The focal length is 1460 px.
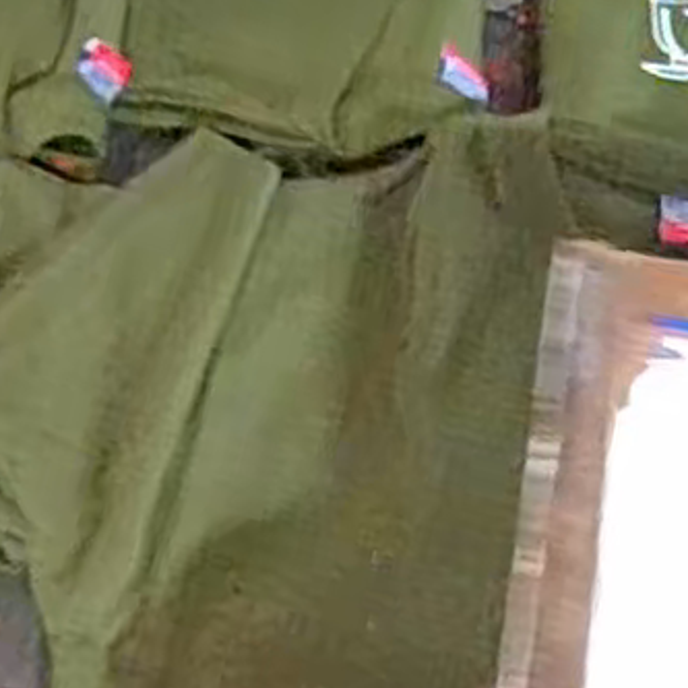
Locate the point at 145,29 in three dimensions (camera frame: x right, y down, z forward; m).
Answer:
(-0.092, -0.146, 0.670)

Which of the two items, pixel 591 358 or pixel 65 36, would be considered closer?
pixel 591 358

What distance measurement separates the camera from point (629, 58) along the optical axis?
0.658 m

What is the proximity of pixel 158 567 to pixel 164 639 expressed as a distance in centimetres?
2.7

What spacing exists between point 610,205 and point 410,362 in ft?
0.366

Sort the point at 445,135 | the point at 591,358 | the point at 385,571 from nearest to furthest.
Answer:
the point at 591,358, the point at 385,571, the point at 445,135

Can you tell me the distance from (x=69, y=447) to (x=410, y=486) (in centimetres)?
13.2

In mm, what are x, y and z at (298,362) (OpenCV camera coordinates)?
(-18, 7, 590)

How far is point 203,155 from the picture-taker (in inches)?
25.00

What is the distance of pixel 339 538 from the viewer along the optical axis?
1.835 feet

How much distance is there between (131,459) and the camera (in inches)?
22.45

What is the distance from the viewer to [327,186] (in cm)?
62.3

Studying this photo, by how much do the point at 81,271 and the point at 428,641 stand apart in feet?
0.678

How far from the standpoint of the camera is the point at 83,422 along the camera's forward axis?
0.575m

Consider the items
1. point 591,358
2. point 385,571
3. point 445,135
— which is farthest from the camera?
point 445,135

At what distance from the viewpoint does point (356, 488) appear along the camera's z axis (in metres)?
0.568

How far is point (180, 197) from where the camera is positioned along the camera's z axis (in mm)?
625

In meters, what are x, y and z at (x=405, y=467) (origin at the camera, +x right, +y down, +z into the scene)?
(0.024, 0.047, 0.569)

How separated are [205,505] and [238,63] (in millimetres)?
214

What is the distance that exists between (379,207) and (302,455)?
0.113 metres

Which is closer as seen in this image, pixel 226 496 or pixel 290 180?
pixel 226 496

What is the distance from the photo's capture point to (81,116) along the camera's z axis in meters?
0.646
